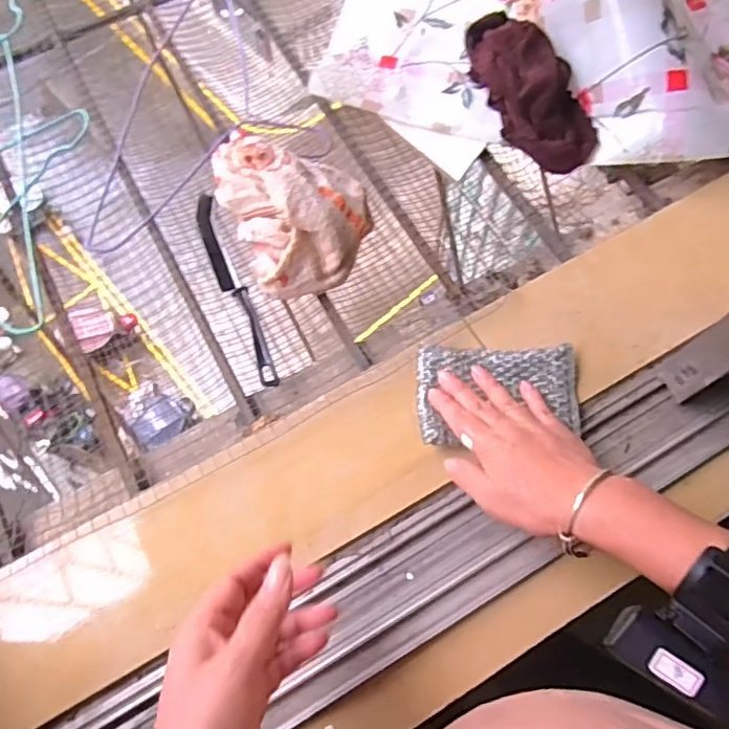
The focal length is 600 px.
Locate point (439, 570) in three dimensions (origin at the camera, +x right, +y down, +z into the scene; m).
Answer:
(0.057, 0.157, 0.456)

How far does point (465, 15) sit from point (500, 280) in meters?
0.313

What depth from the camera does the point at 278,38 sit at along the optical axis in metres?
0.677

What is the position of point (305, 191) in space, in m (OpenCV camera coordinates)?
(-0.052, -0.152, 0.523)

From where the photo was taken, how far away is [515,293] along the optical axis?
0.528 m

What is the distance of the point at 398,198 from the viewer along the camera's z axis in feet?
1.967

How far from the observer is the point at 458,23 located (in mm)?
647

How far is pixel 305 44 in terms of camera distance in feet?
2.213

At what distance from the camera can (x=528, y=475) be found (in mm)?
402

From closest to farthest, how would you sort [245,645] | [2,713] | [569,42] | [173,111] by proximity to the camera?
[245,645]
[2,713]
[569,42]
[173,111]

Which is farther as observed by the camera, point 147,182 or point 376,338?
point 147,182

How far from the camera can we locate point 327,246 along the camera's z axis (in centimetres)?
53.2

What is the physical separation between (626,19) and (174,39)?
47.2cm

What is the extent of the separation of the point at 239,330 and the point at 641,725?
420 mm

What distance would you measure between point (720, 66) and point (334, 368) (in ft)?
1.653

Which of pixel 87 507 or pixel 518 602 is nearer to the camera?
pixel 518 602

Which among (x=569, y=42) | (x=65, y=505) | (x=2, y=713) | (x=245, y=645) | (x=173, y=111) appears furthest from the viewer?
(x=173, y=111)

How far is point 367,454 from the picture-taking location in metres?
0.485

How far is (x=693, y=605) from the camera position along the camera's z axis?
12.68 inches

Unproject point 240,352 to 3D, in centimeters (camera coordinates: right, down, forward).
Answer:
(-11.3, -1.1, 54.1)

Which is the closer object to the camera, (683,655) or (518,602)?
(683,655)

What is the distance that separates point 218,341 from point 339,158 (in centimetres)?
22.9

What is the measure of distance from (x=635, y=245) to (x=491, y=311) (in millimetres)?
159
